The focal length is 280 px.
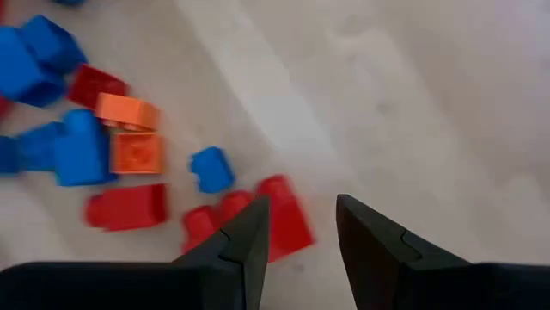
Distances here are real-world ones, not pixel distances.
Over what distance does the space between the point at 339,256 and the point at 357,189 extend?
57 mm

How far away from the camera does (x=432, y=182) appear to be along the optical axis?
23.2cm

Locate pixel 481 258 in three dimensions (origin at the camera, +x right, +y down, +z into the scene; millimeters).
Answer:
(170, 84, 228)

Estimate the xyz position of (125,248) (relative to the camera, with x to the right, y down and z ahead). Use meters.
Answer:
(-0.128, 0.078, 0.234)

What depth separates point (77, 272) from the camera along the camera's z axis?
0.037 m

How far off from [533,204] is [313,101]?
20.2cm

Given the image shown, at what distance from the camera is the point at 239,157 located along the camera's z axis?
23.6cm

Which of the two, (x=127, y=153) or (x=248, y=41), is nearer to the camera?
(x=127, y=153)

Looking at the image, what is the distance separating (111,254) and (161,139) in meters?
0.107

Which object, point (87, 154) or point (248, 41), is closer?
point (87, 154)

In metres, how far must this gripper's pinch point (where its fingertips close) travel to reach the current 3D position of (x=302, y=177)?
0.125

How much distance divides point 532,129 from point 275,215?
0.227m

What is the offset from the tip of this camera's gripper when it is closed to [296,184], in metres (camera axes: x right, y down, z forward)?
(0.006, 0.005, 0.125)

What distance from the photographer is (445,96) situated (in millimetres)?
234

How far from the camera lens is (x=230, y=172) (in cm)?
22.7

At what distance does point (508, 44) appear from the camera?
235 mm

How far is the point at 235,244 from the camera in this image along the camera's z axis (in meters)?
0.066

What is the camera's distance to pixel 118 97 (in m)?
0.209

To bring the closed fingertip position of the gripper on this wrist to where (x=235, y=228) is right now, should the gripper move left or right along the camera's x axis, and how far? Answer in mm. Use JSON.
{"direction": "left", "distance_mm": 22}

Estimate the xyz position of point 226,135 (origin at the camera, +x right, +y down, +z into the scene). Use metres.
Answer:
(-0.042, -0.018, 0.237)

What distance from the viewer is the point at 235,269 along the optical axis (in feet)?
0.189

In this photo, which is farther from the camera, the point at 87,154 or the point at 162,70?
the point at 162,70

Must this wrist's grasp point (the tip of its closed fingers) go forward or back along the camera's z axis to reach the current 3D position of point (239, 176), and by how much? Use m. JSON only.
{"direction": "forward", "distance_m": 0.126}

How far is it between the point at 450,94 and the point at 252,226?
23.2 cm

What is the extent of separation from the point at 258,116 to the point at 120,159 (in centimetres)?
11.4
